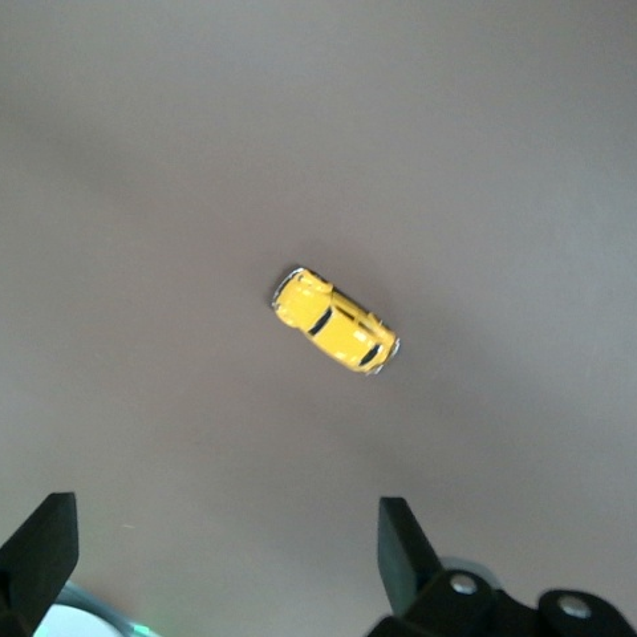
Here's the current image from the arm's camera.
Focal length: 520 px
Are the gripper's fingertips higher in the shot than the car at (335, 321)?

No.

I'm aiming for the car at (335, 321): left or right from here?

For the car at (335, 321), it's right.

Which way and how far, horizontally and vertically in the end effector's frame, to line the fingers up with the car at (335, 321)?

Move the gripper 6.8 cm to the right and 3.0 cm up.

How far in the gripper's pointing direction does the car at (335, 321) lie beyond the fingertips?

That'd be 24.8 cm.

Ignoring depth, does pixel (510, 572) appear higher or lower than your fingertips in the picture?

In the picture, pixel (510, 572) appears lower than the fingertips.

